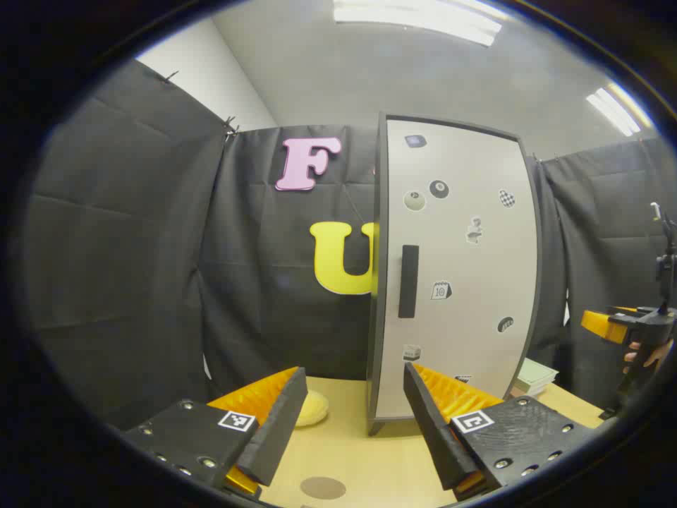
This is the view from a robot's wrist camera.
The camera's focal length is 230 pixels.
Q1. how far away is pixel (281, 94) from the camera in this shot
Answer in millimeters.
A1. 1810

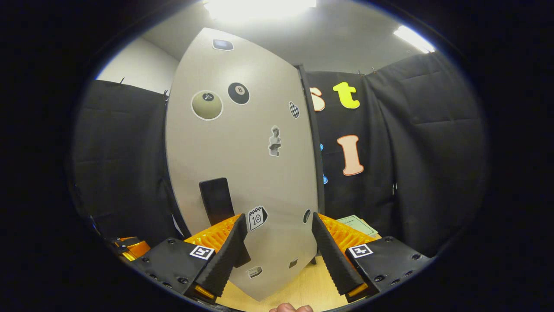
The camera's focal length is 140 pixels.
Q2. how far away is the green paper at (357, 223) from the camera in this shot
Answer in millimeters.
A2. 612

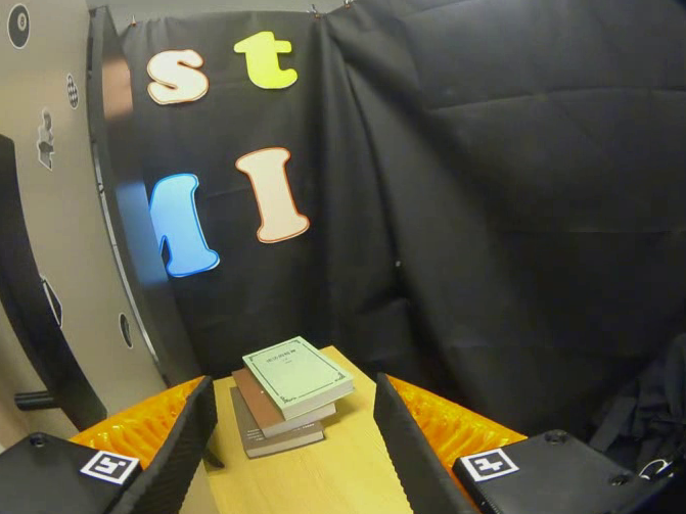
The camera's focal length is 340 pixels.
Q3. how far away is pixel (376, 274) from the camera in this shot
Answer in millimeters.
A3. 1007

